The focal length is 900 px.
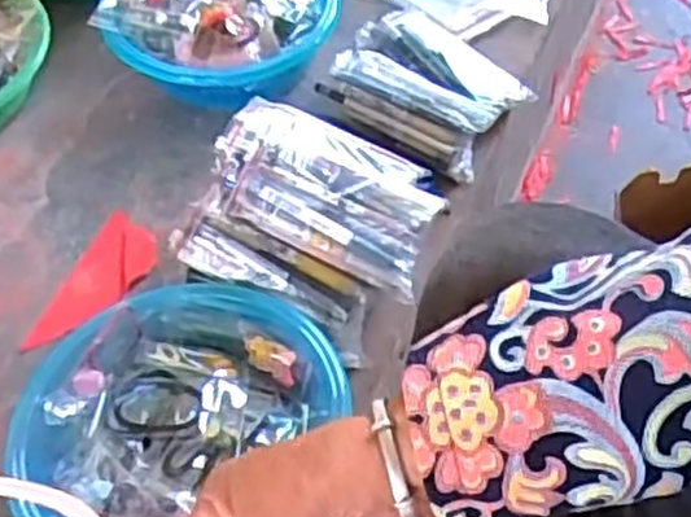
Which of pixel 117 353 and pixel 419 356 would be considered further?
pixel 117 353

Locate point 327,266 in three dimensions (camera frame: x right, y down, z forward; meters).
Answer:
(-0.012, 0.006, 0.724)

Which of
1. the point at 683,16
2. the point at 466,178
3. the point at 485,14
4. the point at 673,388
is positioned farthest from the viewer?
the point at 683,16

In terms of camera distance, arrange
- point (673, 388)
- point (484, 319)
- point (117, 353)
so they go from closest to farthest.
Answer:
point (673, 388), point (484, 319), point (117, 353)

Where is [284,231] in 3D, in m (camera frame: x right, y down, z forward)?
(-0.044, -0.022, 0.716)

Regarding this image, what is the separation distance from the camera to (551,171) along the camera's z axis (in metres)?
1.114

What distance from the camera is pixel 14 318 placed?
80.8 centimetres

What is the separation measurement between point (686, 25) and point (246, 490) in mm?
1114

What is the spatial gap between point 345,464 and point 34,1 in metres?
0.725

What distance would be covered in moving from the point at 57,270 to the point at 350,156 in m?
0.275

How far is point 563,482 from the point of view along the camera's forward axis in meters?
0.366

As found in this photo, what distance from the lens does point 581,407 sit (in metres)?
0.358

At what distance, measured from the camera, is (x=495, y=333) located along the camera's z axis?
15.11 inches

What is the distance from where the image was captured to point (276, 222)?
713mm

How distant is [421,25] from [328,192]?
30.8 cm

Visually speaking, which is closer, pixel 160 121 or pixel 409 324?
pixel 409 324

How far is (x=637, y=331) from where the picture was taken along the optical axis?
35.9cm

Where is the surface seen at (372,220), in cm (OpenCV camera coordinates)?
(2.4, -3.0, 72.1)

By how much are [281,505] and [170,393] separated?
346mm

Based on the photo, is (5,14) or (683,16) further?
(683,16)

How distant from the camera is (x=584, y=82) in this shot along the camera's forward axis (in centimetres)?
119.9

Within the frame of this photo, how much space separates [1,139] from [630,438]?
2.475ft

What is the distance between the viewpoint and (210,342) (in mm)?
745
